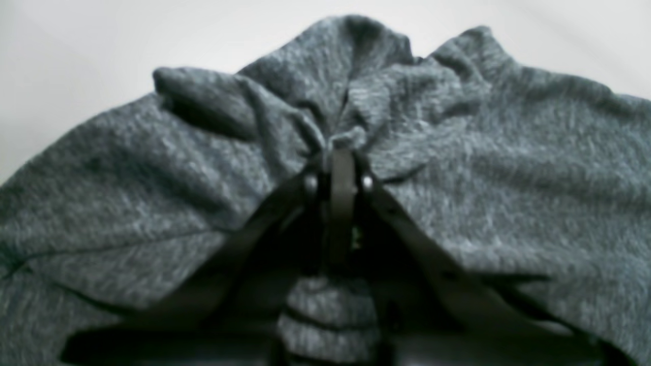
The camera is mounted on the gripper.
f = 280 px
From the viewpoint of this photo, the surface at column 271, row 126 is 12.0 cm away.
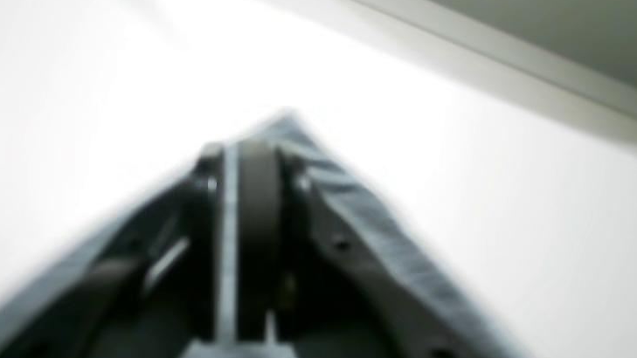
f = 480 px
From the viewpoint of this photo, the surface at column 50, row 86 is 30.7 cm away.
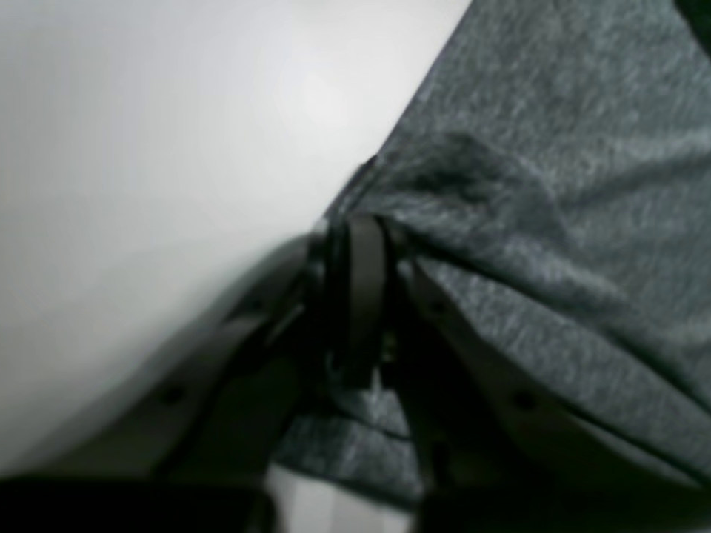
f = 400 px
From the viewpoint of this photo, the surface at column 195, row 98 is 10.3 cm away.
